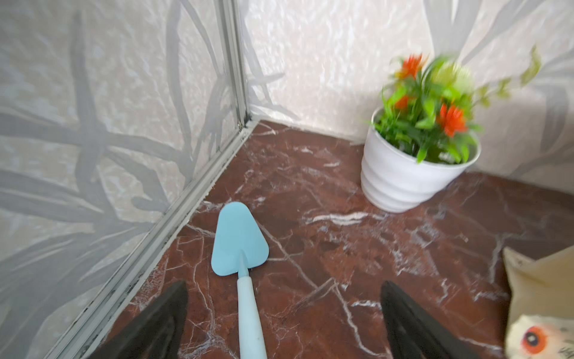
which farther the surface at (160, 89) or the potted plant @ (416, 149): The surface at (160, 89)
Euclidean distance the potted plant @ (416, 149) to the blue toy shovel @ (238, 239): 243 millimetres
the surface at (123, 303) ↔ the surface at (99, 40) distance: 276 millimetres
